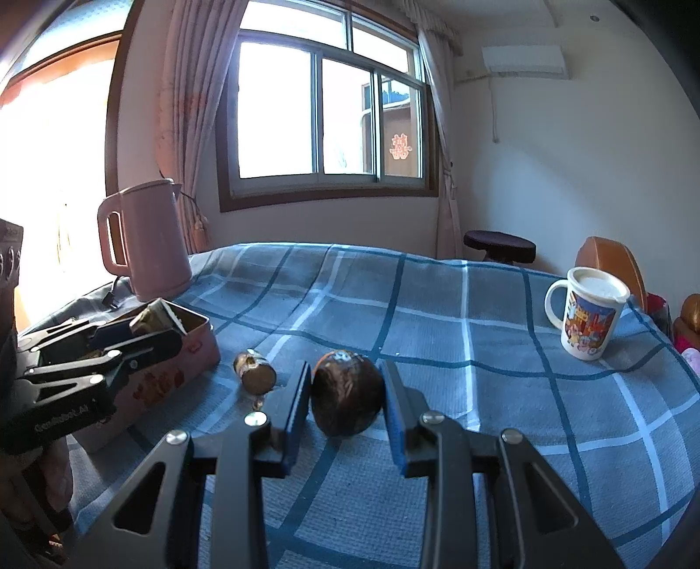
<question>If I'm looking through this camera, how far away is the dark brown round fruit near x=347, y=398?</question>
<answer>Approximately 3.8 inches.</answer>
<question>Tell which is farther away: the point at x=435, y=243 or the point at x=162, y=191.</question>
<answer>The point at x=435, y=243.</answer>
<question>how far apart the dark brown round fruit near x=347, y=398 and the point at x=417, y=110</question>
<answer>Approximately 99.2 inches.</answer>
